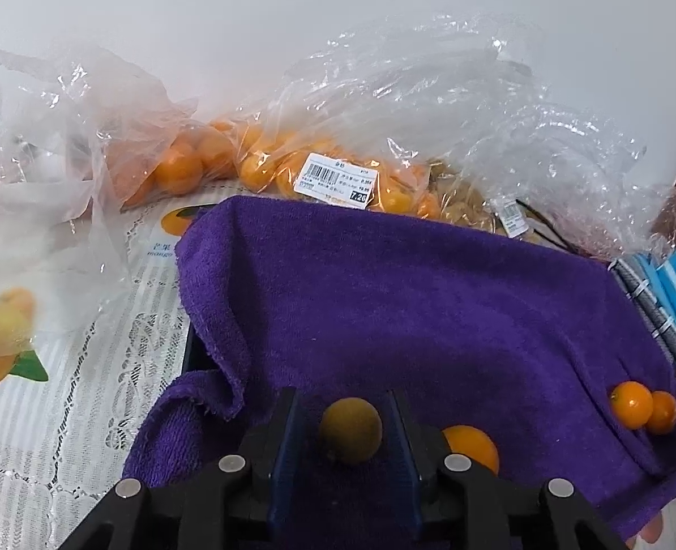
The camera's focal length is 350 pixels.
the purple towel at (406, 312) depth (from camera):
7.8 inches
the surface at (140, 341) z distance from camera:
5.9 inches
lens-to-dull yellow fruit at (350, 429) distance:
4.5 inches
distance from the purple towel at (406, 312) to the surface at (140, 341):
5.8 inches
